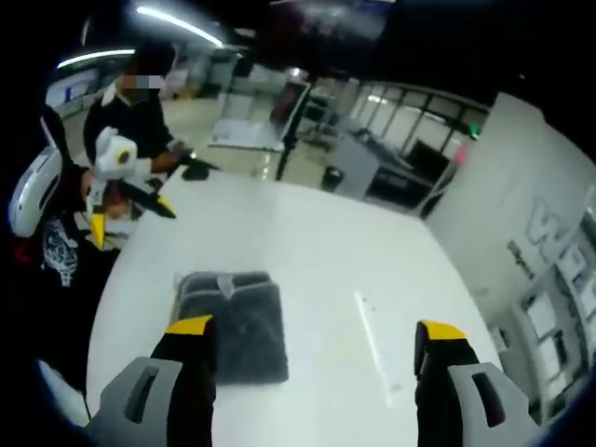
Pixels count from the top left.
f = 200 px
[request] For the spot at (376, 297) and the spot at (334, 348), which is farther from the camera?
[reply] The spot at (376, 297) sits farther back.
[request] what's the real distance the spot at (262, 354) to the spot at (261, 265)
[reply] It's about 0.215 m.
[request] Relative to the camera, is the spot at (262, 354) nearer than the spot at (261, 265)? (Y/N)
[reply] Y
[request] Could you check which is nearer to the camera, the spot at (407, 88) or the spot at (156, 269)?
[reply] The spot at (156, 269) is closer.
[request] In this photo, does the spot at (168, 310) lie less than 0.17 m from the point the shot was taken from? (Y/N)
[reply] N
